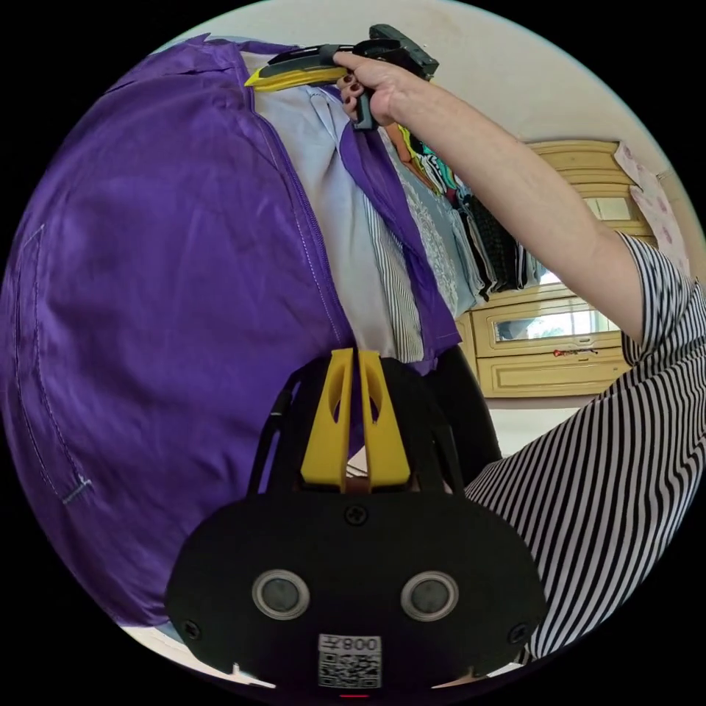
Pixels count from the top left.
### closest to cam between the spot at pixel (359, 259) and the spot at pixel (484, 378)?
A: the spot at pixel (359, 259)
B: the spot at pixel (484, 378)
A: the spot at pixel (359, 259)

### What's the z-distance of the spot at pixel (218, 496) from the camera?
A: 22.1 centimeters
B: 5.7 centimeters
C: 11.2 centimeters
C: 11.2 centimeters

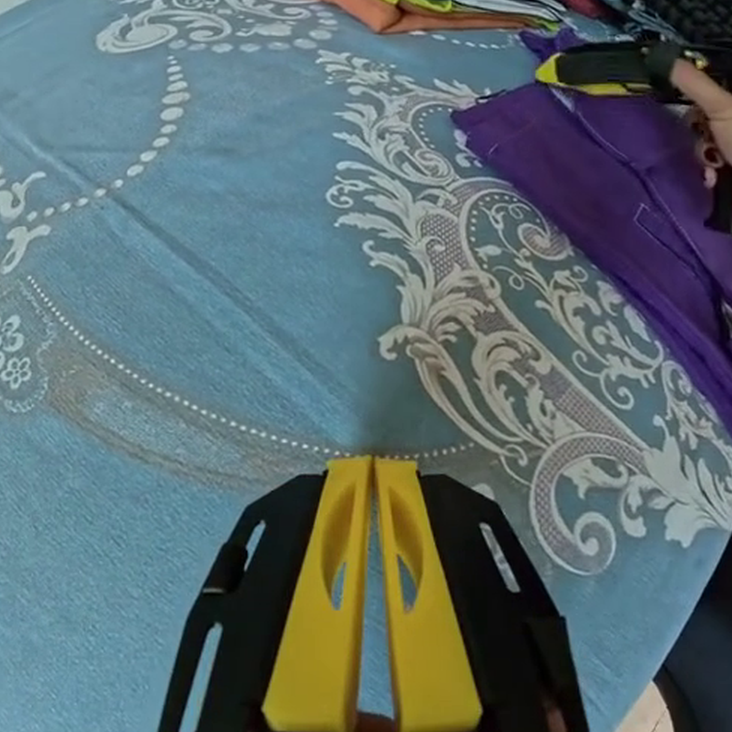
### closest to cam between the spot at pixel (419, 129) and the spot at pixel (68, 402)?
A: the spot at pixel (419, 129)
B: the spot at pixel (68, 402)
B: the spot at pixel (68, 402)

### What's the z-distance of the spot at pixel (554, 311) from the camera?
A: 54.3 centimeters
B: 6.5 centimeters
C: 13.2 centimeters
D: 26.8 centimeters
D: 26.8 centimeters

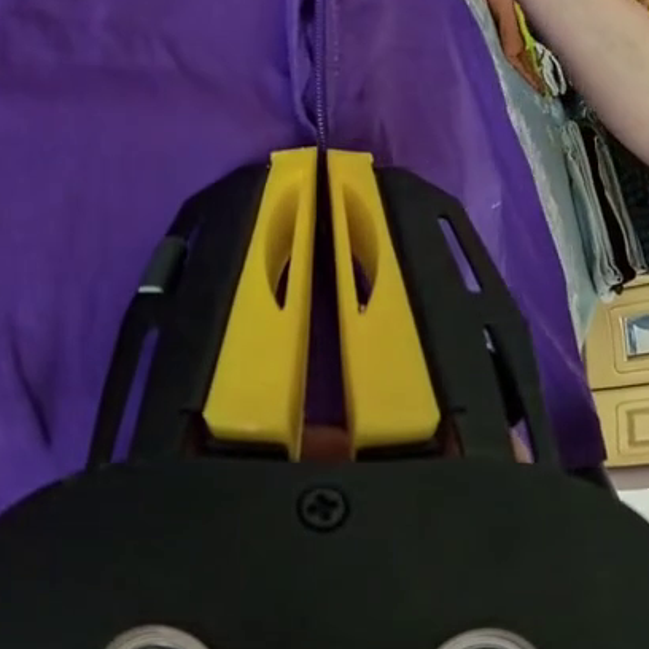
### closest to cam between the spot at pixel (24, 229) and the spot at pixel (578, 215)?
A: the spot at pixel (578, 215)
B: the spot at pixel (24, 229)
B: the spot at pixel (24, 229)

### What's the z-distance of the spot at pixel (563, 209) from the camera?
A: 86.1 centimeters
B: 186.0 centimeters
A: 86.1 centimeters

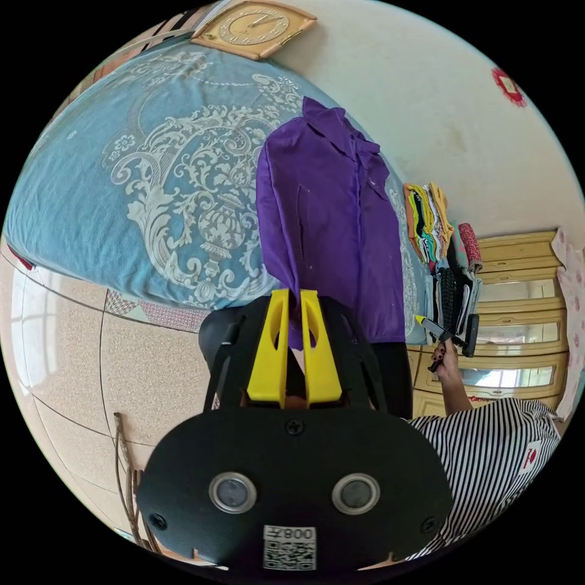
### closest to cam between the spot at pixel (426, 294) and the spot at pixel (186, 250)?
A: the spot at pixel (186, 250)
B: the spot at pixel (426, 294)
A: the spot at pixel (186, 250)

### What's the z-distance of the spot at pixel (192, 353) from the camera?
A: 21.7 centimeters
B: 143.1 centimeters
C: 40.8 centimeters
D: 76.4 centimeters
D: 76.4 centimeters

